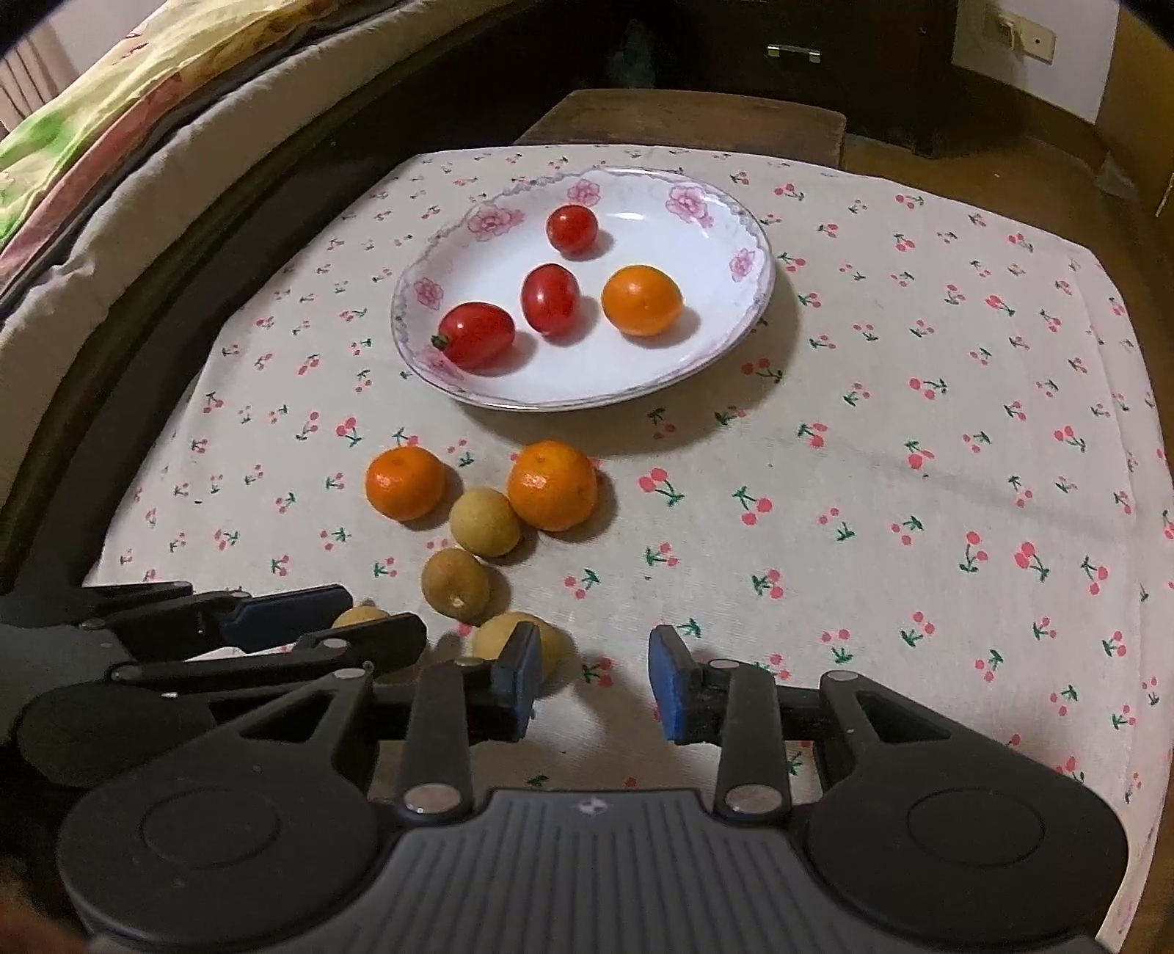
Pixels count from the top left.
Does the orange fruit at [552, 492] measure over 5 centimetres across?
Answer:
no
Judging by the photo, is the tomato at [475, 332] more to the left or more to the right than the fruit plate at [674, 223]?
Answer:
left
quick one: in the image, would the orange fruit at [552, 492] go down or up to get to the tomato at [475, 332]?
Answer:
up
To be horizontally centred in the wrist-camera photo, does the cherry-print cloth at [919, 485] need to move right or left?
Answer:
left
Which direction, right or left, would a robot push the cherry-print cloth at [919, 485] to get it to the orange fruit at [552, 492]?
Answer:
left
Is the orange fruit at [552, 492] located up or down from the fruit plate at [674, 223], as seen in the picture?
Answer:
down
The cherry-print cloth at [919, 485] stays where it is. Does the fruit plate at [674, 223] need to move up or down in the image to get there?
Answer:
down
